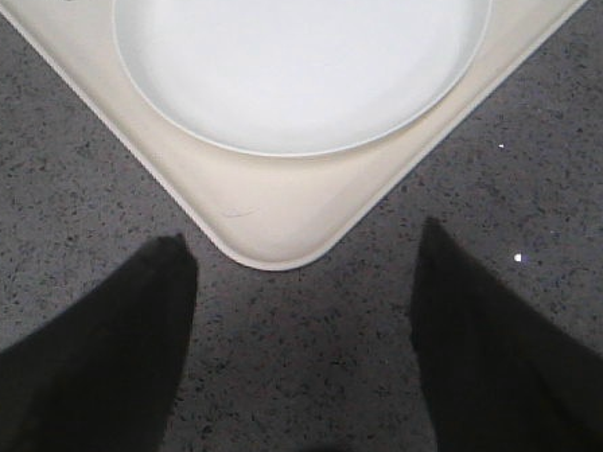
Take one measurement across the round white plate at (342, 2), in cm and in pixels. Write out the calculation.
True size ≈ 18.5 cm
Edges: (115, 2), (490, 2)
Size in pixels = 490 − 115 = 375 px
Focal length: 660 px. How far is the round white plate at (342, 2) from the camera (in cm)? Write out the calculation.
Distance from the camera = focal length × true size / size in pixels = 660 × 18.5 / 375 = 32.6 cm
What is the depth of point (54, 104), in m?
0.331
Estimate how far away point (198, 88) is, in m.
0.322
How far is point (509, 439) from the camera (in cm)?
8.2
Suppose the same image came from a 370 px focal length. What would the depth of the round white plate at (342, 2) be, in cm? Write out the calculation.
Distance from the camera = focal length × true size / size in pixels = 370 × 18.5 / 375 = 18.3 cm
